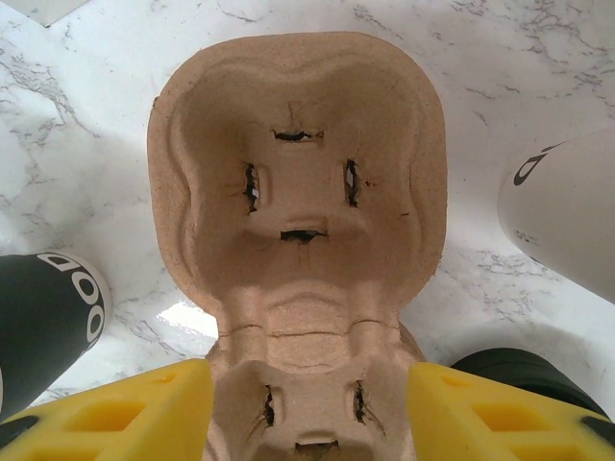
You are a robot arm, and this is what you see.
* **the carrier at pixel (297, 192) depth estimate:** 18 cm
* **the surface at (266, 133) depth estimate:** 17 cm
* **the surface at (197, 140) depth estimate:** 14 cm
